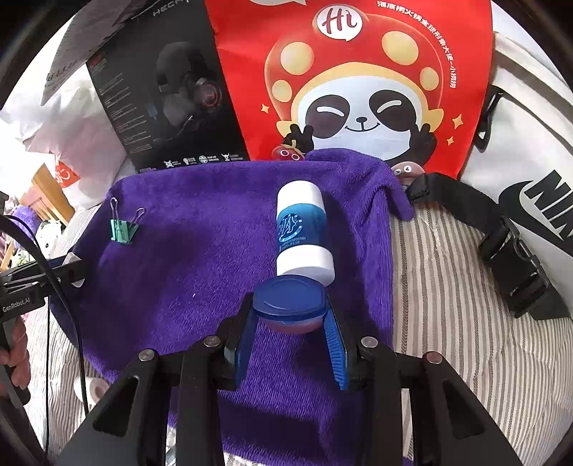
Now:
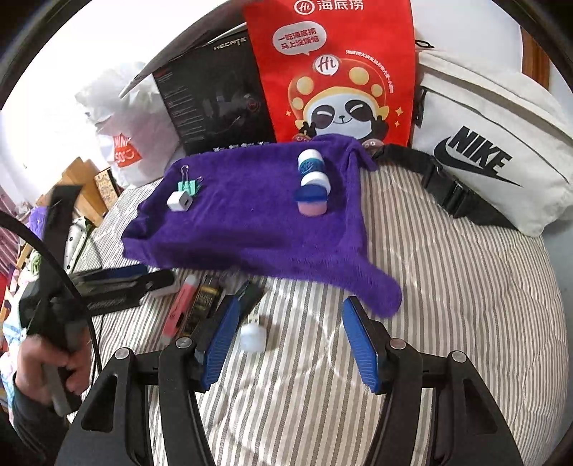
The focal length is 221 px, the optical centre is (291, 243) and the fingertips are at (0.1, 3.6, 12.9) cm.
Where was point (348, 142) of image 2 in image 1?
[372, 169]
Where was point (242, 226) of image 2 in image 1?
[179, 326]
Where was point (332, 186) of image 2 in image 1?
[337, 262]
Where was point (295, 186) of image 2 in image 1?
[269, 251]
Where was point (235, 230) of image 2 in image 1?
[169, 331]
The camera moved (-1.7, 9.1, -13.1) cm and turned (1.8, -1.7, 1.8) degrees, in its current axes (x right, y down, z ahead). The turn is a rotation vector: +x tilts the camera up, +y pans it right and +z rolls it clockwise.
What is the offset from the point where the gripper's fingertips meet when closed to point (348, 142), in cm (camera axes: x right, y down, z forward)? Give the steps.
In image 1: (372, 169)
Lens distortion: too large to triangulate
Estimated depth ≈ 28.7 cm
Right of the camera ≈ 8.3 cm
Down from the camera ≈ -14.6 cm
From the fingertips = (right, down, depth) − fingertips = (8.3, -14.6, 28.7) − (0.1, 3.6, 12.9) = (8.2, -18.2, 15.8) cm
Would the fingertips close on that exact spot? no
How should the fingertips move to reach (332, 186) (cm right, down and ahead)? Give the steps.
In image 1: (337, 262)
Lens distortion: small
Without the rotation = (337, 262) rotated by (-1.8, 1.7, -1.8) degrees = (345, 268)
Parallax in y = 268 − 186 = 82 px
Pixels from centre = 268 − 243 = 25 px
Depth = (focal length × move down − pixels from centre × move ahead) ÷ parallax = (221 × 9.1 − 25 × (-13.1)) ÷ 82 = (2011.1 − (-327.5)) ÷ 82 = 2338.6 ÷ 82 = 28.5 cm
Right of the camera ≈ 5.6 cm
Down from the camera ≈ -7.7 cm
From the fingertips = (right, down, depth) − fingertips = (5.6, -7.7, 28.5) − (0.1, 3.6, 12.9) = (5.5, -11.3, 15.6) cm
Would the fingertips close on that exact spot? no
